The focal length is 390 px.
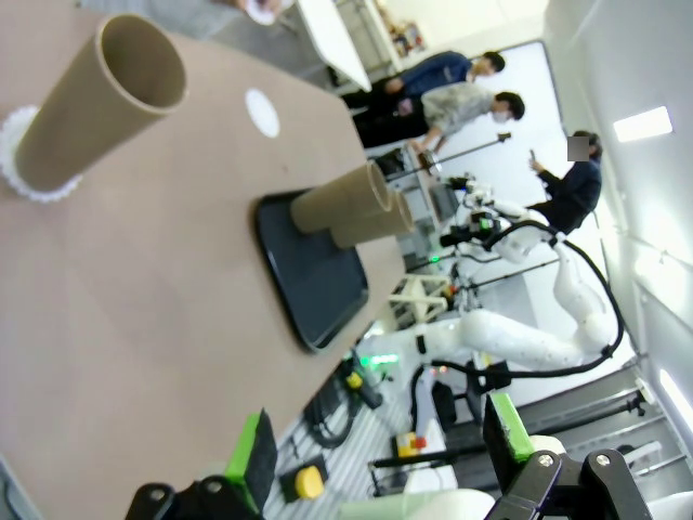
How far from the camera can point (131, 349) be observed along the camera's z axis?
1.067 ft

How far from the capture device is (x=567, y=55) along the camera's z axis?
2.868 meters

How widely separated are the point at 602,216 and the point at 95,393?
4.346m

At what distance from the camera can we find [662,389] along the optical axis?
112.19 inches

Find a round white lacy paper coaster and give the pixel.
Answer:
(11, 139)

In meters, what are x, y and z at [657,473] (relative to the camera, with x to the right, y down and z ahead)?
(2.477, 1.650, 2.108)

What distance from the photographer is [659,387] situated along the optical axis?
2.909 m

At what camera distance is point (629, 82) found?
2.097 meters

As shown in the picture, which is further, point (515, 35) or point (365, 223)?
point (515, 35)

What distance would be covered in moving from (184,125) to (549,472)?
21.10 inches

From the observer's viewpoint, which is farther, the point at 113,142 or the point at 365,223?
the point at 365,223

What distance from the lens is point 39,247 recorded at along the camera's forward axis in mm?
260

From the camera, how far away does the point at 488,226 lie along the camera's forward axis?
42.65 inches

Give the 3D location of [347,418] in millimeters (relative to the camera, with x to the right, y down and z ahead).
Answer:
(2, 381, 945)

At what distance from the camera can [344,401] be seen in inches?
37.97

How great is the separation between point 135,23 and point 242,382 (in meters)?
0.390

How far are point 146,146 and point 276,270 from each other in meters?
0.254

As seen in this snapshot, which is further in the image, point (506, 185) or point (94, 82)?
point (506, 185)
